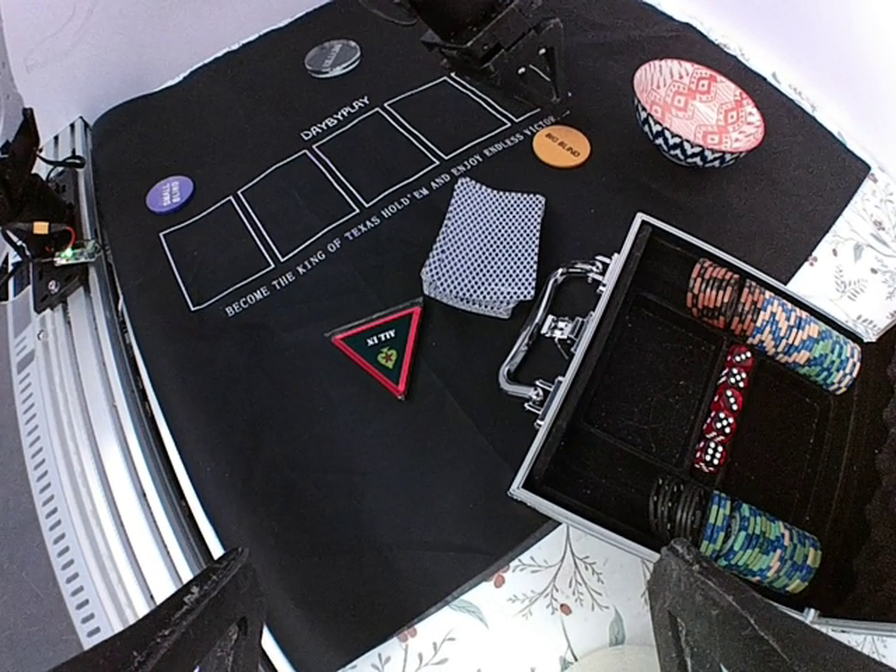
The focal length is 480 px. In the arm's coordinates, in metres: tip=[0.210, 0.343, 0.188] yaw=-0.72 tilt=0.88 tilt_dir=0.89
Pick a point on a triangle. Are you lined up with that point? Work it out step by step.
Triangle: pixel (381, 342)
Where the gripper would land if lowered vertically: (473, 555)
Error right in the picture ≈ -0.054 m
Error up in the picture ≈ 0.133 m
Picture right, in the arm's axes = (cos(yaw), sin(yaw)) = (cos(-0.72), sin(-0.72)) = (0.752, -0.659)
Picture up, in the arm's axes = (-sin(yaw), cos(yaw)) = (0.659, 0.752)
Move = error right × picture right + error up × picture up = -0.054 × (0.752, -0.659) + 0.133 × (0.659, 0.752) = (0.047, 0.136) m
Target = tip + move = (0.210, 0.343) + (0.047, 0.136) = (0.257, 0.479) m
Distance to move = √(0.047² + 0.136²) = 0.144 m
Lined up (within 0.02 m)? 0.144 ≥ 0.02, so no
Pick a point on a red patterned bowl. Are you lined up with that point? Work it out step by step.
Red patterned bowl: pixel (702, 119)
Where the gripper would land if lowered vertically: (473, 555)
Error right in the picture ≈ 0.225 m
Error up in the picture ≈ 0.334 m
Picture right, in the arm's axes = (cos(yaw), sin(yaw)) = (cos(-0.72), sin(-0.72)) = (0.752, -0.659)
Picture up, in the arm's axes = (-sin(yaw), cos(yaw)) = (0.659, 0.752)
Move = error right × picture right + error up × picture up = 0.225 × (0.752, -0.659) + 0.334 × (0.659, 0.752) = (0.389, 0.103) m
Target = tip + move = (0.210, 0.343) + (0.389, 0.103) = (0.599, 0.446) m
Distance to move = √(0.389² + 0.103²) = 0.402 m
Lined up (within 0.02 m)? 0.402 ≥ 0.02, so no
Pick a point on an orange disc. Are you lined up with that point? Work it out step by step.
Orange disc: pixel (562, 146)
Where the gripper would land if lowered vertically: (473, 555)
Error right in the picture ≈ 0.087 m
Error up in the picture ≈ 0.305 m
Picture right, in the arm's axes = (cos(yaw), sin(yaw)) = (cos(-0.72), sin(-0.72)) = (0.752, -0.659)
Picture up, in the arm's axes = (-sin(yaw), cos(yaw)) = (0.659, 0.752)
Move = error right × picture right + error up × picture up = 0.087 × (0.752, -0.659) + 0.305 × (0.659, 0.752) = (0.266, 0.172) m
Target = tip + move = (0.210, 0.343) + (0.266, 0.172) = (0.476, 0.515) m
Distance to move = √(0.266² + 0.172²) = 0.317 m
Lined up (within 0.02 m)? 0.317 ≥ 0.02, so no
